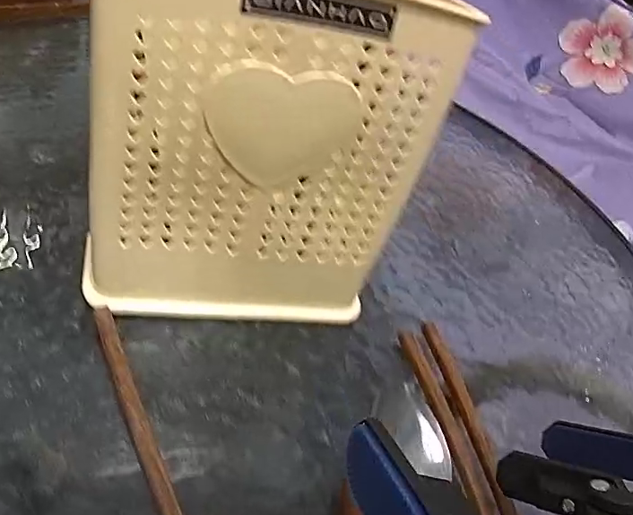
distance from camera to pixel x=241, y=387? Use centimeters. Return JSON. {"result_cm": 22.2}
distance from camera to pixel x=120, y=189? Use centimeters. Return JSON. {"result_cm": 19.3}
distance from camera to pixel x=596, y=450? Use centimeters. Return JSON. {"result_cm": 20.3}
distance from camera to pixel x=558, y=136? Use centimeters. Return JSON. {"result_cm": 73.9}
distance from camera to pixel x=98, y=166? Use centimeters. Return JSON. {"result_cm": 18.6}
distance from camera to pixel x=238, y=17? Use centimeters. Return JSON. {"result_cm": 16.1}
